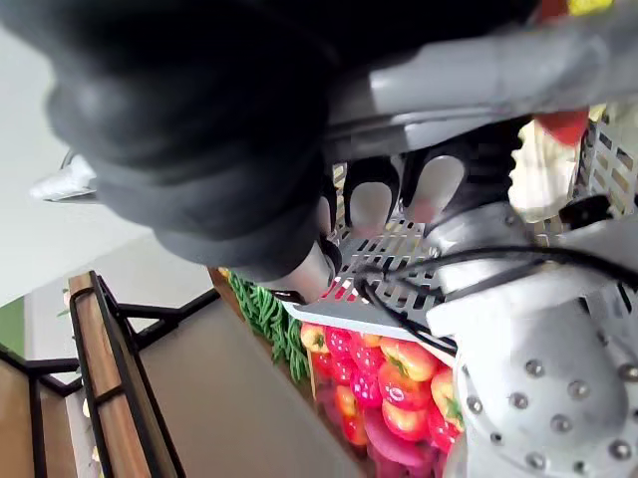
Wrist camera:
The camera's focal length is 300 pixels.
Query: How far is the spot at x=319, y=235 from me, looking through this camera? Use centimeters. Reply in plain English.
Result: The spot at x=319, y=235 lies at roughly 9.8 centimeters from the camera.
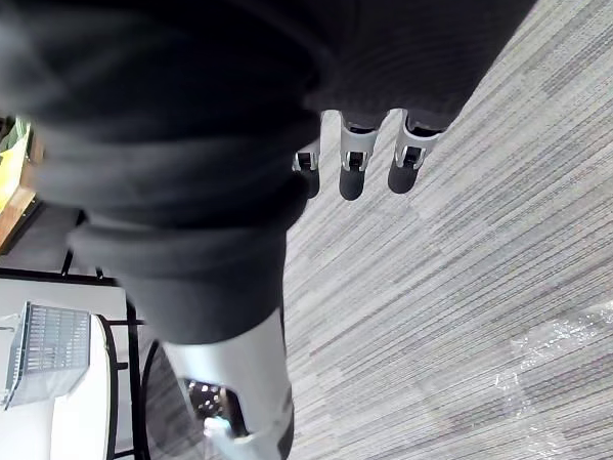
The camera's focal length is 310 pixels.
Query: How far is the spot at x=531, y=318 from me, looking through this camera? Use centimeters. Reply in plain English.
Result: The spot at x=531, y=318 lies at roughly 49.4 centimeters from the camera.
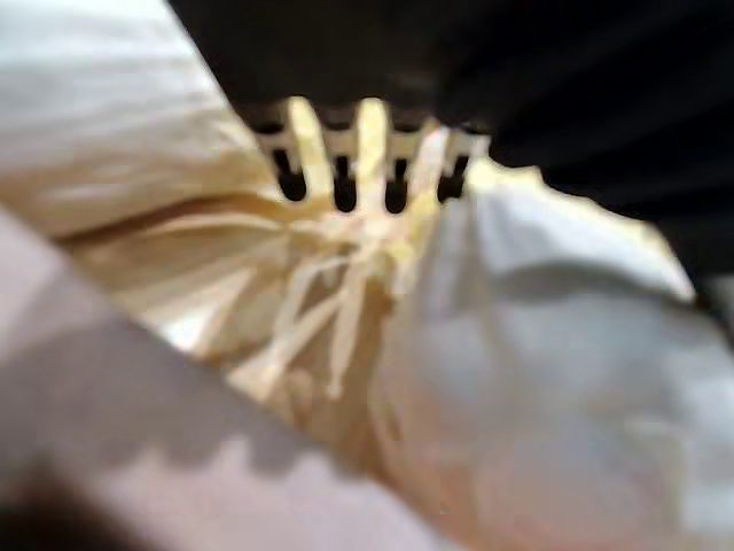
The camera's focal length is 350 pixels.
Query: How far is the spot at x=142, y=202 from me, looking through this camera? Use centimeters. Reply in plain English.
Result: The spot at x=142, y=202 lies at roughly 17.0 centimeters from the camera.
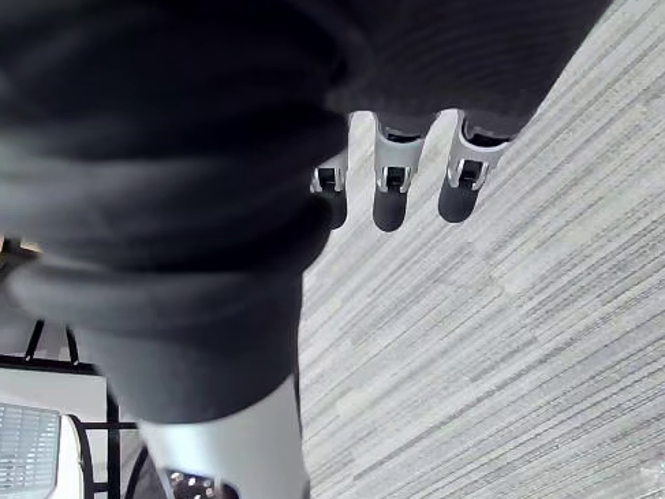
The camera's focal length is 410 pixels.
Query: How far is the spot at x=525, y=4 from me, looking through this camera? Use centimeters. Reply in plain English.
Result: The spot at x=525, y=4 lies at roughly 6.5 centimeters from the camera.
